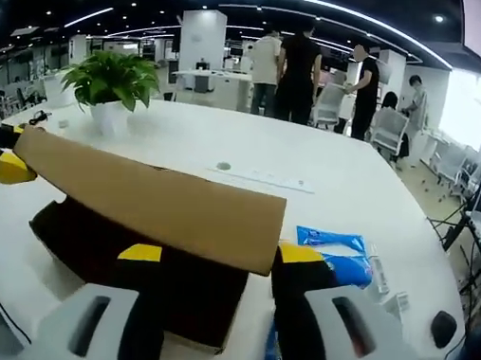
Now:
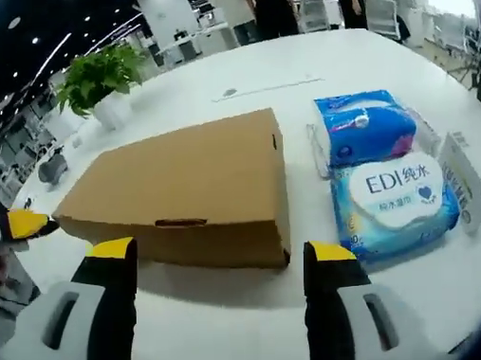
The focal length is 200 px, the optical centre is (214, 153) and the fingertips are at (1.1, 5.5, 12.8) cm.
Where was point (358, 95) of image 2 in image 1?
[335, 236]
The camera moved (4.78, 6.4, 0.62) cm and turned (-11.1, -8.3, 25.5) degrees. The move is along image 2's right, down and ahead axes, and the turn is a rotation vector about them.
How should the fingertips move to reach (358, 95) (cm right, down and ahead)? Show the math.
Same point in image 1: (335, 236)
Lens distortion: too large to triangulate
Estimated depth ~ 22.1 cm
Right of the camera ~ 20.3 cm
Down from the camera ~ -8.3 cm
From the fingertips = (right, down, depth) - fingertips = (20.3, -8.3, 22.1) - (1.1, 5.5, 12.8) = (19.2, -13.8, 9.3) cm
Between the fingers? no
